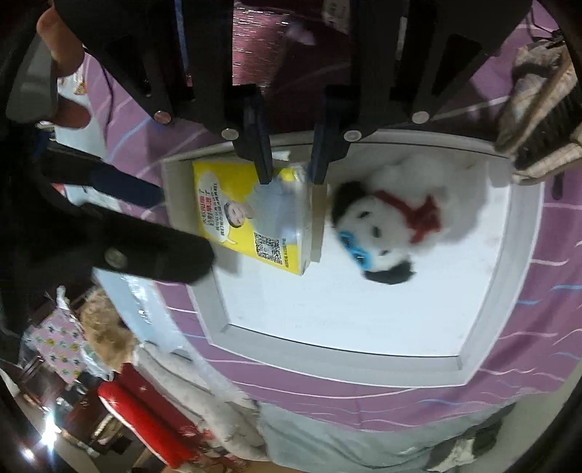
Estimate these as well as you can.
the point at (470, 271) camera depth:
12.8 cm
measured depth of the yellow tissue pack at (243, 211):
14.0 cm
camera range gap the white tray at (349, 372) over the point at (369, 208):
4.5 cm
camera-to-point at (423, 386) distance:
13.5 cm
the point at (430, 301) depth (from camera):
14.7 cm
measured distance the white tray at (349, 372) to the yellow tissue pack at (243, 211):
16.2 cm
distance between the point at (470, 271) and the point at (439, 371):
9.8 cm
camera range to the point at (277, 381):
22.5 cm
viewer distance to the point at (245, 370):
24.1 cm
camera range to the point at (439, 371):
14.1 cm
